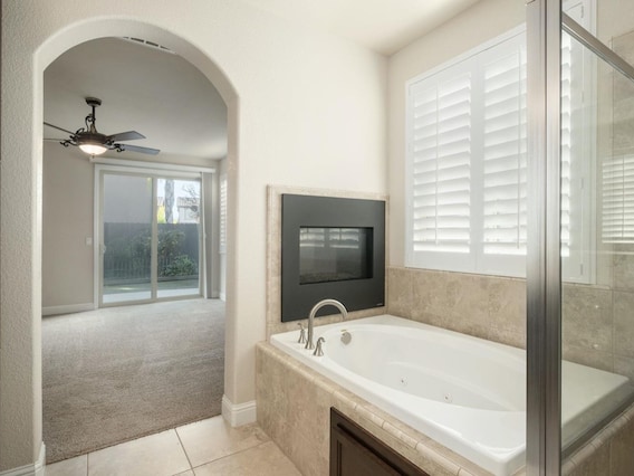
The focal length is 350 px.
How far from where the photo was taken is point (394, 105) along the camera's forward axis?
297 centimetres

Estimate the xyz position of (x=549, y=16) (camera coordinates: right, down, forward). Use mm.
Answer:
(573, -546, 863)

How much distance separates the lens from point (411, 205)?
110 inches

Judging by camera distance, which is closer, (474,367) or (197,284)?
(474,367)

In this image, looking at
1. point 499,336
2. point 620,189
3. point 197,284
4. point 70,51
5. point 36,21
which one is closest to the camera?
point 620,189

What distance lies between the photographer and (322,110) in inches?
105

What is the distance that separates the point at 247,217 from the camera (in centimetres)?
231

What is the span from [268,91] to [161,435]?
2.31m

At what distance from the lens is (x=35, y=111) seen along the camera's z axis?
1.73 m

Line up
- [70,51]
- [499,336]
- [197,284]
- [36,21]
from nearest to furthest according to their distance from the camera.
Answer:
[36,21] → [499,336] → [70,51] → [197,284]

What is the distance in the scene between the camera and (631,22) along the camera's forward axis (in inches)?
43.0

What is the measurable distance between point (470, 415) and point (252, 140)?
1.94 meters

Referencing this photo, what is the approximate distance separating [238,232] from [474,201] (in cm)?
157

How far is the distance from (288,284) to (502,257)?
4.58 ft

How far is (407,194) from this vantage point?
283cm

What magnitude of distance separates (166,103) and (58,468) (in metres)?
3.52

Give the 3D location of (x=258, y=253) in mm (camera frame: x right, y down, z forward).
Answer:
(-393, 101, 2368)

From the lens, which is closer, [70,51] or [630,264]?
[630,264]

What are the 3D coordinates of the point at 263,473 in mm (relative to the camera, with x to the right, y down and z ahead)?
(-274, 1214, 1822)

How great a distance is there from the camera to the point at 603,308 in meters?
1.05

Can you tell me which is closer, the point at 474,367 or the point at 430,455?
the point at 430,455

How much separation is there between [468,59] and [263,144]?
1498 mm

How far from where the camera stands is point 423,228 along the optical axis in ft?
8.85
